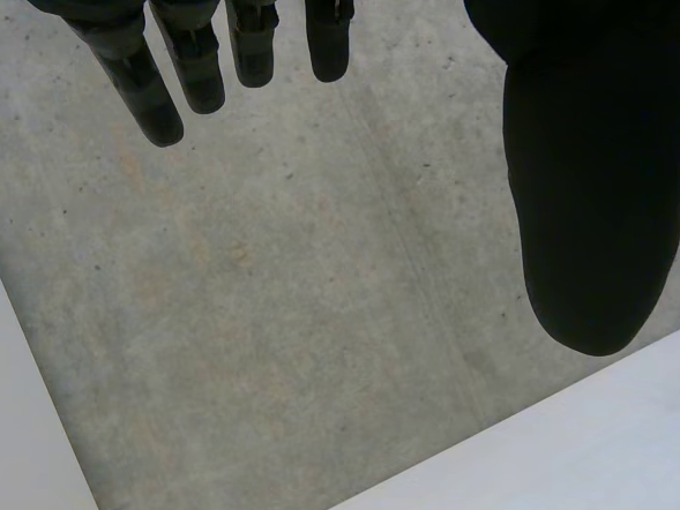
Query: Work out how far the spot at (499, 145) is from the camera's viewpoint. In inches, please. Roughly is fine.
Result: About 29 in.
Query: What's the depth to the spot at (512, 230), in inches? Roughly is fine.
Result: About 29 in.
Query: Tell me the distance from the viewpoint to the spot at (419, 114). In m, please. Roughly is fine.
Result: About 0.73 m.
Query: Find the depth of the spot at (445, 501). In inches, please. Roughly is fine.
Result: About 23 in.
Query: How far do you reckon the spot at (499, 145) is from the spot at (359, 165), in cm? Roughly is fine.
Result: About 24 cm.
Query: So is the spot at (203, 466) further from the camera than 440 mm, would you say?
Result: Yes.
